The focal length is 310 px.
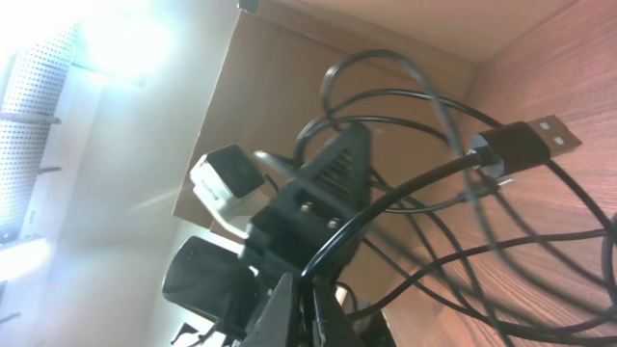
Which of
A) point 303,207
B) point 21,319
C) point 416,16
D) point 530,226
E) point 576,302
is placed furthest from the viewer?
point 21,319

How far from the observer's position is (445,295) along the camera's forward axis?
0.627 metres

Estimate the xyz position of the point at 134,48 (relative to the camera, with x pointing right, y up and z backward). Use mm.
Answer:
(-1317, 959, -2391)

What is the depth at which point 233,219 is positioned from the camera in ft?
0.741

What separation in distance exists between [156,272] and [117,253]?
369 millimetres

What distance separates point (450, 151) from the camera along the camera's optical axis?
34.13 inches

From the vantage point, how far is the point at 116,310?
2.570 metres

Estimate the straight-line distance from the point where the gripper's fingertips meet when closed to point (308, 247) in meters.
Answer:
0.109

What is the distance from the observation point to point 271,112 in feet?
3.249

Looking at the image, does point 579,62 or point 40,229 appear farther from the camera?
point 40,229

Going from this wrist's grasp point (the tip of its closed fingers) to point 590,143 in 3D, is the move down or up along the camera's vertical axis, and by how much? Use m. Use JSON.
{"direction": "up", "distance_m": 0.075}

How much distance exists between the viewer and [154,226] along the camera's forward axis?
8.135 feet

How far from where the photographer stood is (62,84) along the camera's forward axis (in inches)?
77.51

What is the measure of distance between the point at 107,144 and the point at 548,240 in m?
2.794

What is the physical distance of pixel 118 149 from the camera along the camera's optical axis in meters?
2.451

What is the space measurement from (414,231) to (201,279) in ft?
2.571

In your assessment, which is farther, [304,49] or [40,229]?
[40,229]

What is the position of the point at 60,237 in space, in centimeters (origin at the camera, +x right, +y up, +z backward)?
(-201.5, -53.3, -254.5)

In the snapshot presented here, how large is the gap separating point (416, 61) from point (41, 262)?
3.142 meters

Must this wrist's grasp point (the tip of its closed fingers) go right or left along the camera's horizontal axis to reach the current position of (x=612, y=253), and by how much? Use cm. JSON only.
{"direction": "right", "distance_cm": 33.5}

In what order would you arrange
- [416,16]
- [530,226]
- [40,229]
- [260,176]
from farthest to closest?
[40,229] > [416,16] > [530,226] > [260,176]

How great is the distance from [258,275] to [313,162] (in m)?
0.081

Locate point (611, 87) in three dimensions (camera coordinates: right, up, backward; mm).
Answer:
(416, 116, -422)

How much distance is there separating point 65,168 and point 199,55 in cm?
129.2

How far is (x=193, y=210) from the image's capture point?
3.469 ft

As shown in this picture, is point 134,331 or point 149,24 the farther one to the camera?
point 134,331

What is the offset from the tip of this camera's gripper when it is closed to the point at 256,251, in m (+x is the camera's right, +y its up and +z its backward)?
(-0.030, -0.015, -0.103)
